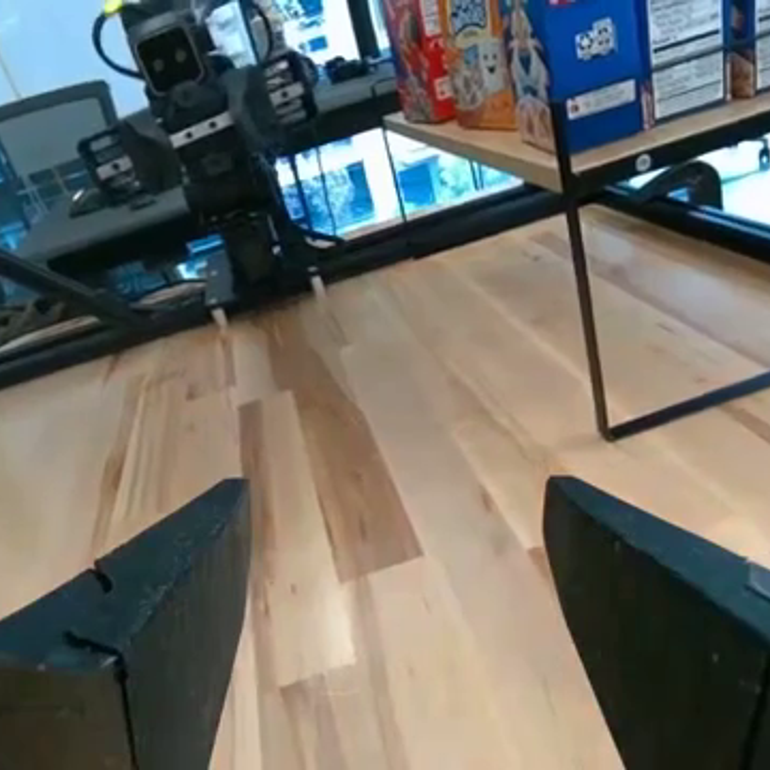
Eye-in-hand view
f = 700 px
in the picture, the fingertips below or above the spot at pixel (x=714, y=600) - above
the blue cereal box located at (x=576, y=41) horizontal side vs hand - right
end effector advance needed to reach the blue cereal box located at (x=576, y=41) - 254 millimetres
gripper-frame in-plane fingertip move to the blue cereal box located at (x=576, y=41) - 96 millimetres right, then 92 millimetres up
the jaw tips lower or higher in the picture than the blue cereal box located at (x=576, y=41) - lower
